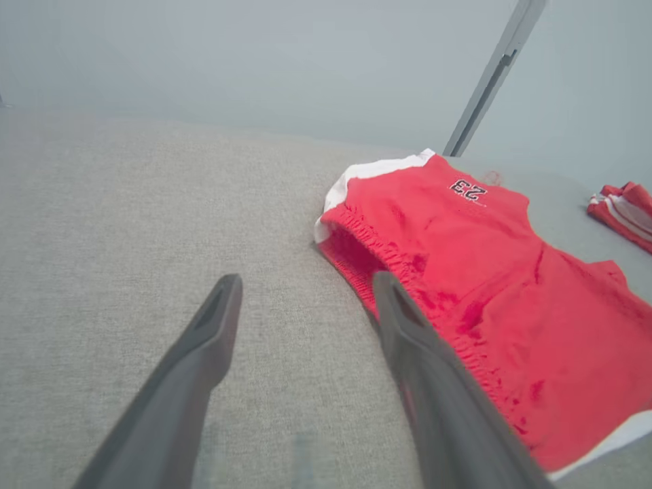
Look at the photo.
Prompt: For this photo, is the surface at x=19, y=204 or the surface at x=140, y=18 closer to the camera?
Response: I'd say the surface at x=19, y=204.

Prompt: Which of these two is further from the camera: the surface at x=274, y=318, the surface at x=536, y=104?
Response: The surface at x=536, y=104 is further.

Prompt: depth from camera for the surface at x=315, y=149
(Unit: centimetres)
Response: It's 40.6 cm away.

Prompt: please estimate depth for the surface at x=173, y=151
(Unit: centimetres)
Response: About 32.2 cm.

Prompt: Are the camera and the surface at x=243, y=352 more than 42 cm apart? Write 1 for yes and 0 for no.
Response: 0

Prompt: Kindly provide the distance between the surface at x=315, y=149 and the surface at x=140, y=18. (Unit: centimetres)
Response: I get 42.6 cm.

